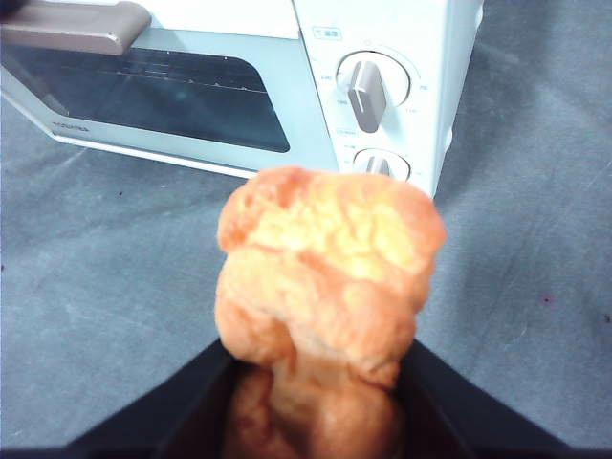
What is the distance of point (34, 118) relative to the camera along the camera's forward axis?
1.322ft

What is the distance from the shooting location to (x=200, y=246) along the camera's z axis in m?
0.371

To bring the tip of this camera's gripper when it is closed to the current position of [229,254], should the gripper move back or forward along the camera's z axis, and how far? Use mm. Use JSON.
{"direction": "back", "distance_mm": 28}

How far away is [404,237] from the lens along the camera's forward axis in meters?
0.087

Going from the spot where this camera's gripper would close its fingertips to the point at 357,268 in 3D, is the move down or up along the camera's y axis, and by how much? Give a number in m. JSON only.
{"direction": "up", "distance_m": 0.022}

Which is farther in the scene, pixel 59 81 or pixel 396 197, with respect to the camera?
pixel 59 81

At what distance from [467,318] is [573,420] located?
0.084 metres

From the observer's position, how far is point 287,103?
255mm

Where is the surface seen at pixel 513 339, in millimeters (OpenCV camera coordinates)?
(134, 75, 291)

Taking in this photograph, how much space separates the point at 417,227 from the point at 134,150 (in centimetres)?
37.1

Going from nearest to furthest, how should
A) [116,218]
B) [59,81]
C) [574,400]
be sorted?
[574,400] < [59,81] < [116,218]

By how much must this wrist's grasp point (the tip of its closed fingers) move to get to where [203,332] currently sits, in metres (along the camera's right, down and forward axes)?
(-0.087, 0.051, 0.213)

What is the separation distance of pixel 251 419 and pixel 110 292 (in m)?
0.323

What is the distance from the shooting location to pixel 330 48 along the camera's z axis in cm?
20.2

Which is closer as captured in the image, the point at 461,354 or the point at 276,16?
the point at 276,16

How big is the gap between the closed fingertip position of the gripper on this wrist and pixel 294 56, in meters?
0.149

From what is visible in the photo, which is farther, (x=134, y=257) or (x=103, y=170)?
(x=103, y=170)

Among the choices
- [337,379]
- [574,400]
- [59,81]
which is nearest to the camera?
[337,379]

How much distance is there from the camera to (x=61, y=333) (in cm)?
36.0

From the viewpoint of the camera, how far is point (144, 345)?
34.0 cm

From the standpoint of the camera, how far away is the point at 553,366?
28.0 centimetres

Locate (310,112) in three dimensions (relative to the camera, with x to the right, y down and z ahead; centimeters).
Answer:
(-0.2, -6.8, 25.5)

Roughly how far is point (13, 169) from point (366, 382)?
1.665ft

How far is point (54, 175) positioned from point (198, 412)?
0.447m

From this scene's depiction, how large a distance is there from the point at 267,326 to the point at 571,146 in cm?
34.7

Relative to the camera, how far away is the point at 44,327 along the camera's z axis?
36.5cm

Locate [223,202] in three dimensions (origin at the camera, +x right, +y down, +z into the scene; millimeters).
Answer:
(-81, -23, 386)
